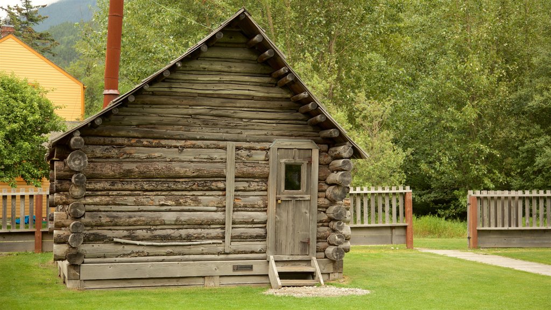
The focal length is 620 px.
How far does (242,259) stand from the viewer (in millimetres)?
12961

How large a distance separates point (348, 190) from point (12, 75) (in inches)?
701

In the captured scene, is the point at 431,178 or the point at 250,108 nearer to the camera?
the point at 250,108

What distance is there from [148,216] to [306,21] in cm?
2087

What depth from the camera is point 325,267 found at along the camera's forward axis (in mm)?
13391

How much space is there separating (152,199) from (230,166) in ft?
5.63

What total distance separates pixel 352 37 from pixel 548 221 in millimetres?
15383

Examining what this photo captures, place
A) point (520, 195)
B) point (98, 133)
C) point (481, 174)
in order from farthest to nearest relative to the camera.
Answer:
point (481, 174) → point (520, 195) → point (98, 133)

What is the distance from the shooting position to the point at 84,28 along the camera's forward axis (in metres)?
38.8

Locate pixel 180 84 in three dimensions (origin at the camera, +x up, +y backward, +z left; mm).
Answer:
(1437, -12633, 1943)

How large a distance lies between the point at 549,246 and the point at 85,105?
46131mm

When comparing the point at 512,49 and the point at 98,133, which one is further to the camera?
the point at 512,49

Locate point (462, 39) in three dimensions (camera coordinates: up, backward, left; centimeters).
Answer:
(577, -3086, -935)

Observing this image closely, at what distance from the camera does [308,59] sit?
90.5 ft

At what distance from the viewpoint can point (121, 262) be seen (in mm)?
12258

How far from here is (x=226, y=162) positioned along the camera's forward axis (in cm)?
1280

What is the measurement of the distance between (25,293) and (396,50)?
93.8 feet

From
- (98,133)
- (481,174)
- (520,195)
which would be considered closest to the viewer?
(98,133)

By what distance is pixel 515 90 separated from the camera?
105 feet

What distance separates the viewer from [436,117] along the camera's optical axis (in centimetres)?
3250

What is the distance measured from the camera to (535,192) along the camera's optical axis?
62.7 ft

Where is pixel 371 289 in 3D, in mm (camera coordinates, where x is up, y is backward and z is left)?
(-2733, -12570, -1944)

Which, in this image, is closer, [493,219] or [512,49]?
[493,219]
